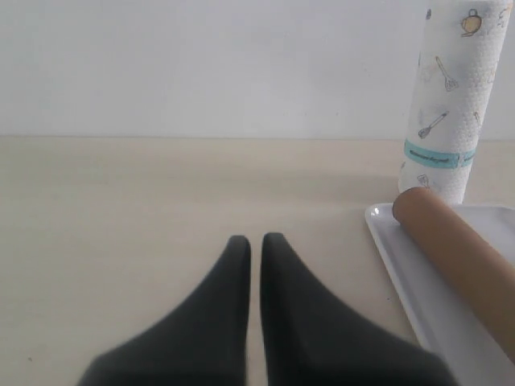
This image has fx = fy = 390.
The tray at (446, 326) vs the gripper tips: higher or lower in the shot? Lower.
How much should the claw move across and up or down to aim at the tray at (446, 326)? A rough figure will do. Right 161 mm / down 169 mm.
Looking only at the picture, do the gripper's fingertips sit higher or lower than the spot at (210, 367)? Higher.
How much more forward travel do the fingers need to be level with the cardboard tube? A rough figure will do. 207 mm.
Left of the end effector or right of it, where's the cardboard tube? Right.
